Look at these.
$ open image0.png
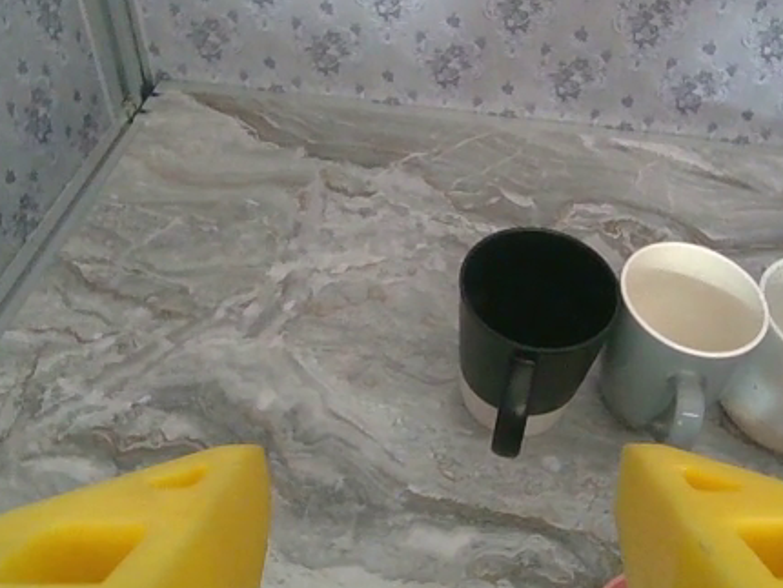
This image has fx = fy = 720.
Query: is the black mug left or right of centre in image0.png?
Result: Right
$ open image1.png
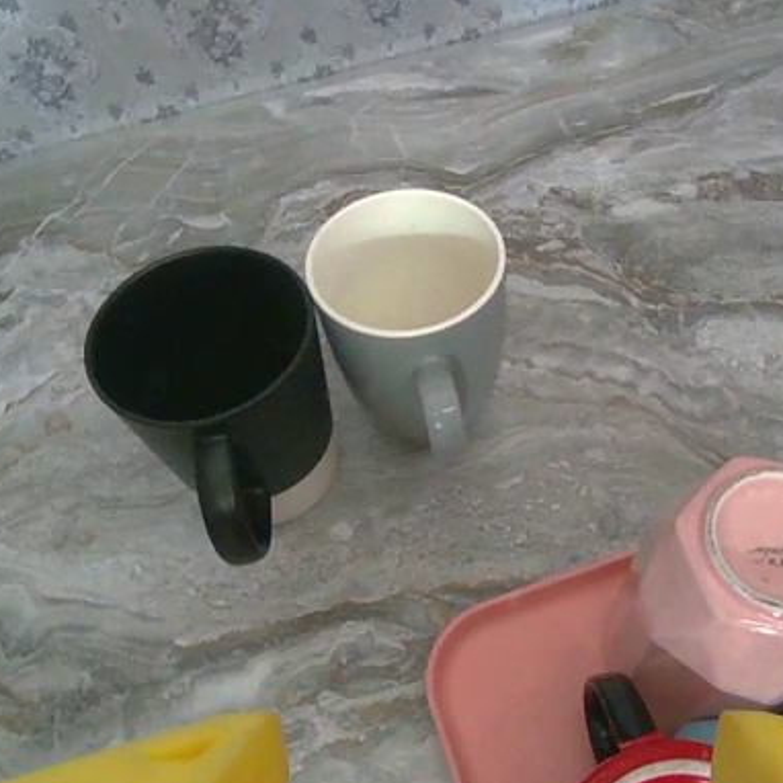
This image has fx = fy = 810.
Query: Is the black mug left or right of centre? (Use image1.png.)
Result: Left
